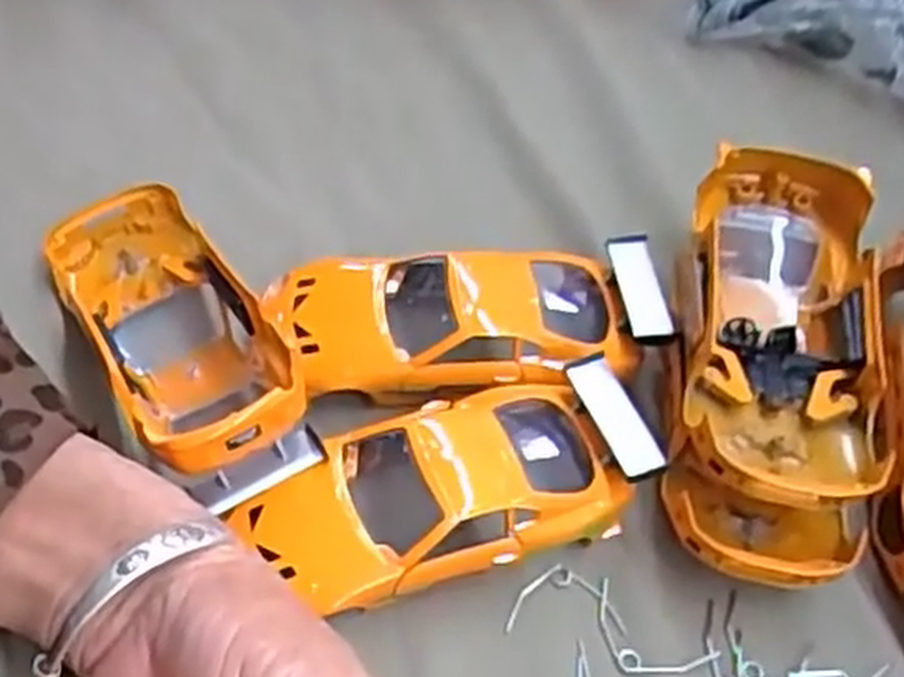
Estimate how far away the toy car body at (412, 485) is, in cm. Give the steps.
Edges: (248, 544), (648, 426)
Physical size ≈ 12.8 cm
Size in the image = √((648 − 248)² + (544 − 426)²) = 417 px
Focal length ≈ 1050 px
Depth = focal length × physical size / size in the image = 1050 × 12.8 / 417 = 32.2 cm
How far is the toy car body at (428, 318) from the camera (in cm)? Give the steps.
Edges: (280, 336), (626, 312)
Physical size ≈ 11.8 cm
Size in the image = √((626 − 280)² + (336 − 312)²) = 347 px
Depth = focal length × physical size / size in the image = 1050 × 11.8 / 347 = 35.7 cm
